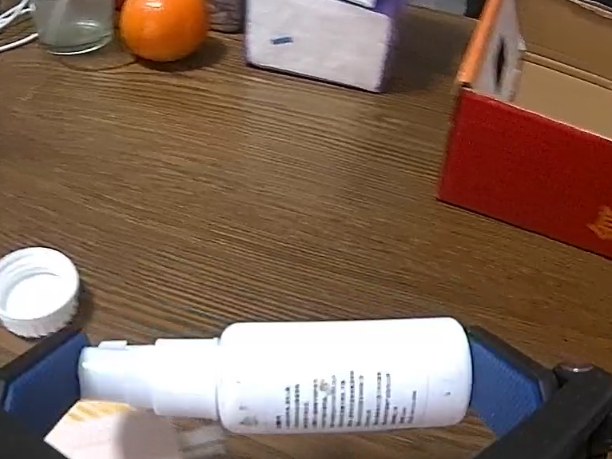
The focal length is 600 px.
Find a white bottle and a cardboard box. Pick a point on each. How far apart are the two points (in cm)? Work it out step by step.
White bottle: at (377, 374), depth ≈ 12.6 cm
Cardboard box: at (586, 154), depth ≈ 25.6 cm
Difference in the image plane ≈ 13.7 cm
Depth difference = 25.6 - 12.6 = 13.0 cm
Distance = √(difference in the image plane² + depth difference²) = √(13.7² + 13.0²) = 18.9 cm
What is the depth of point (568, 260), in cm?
28.4
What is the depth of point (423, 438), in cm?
20.8
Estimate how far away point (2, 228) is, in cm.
28.3
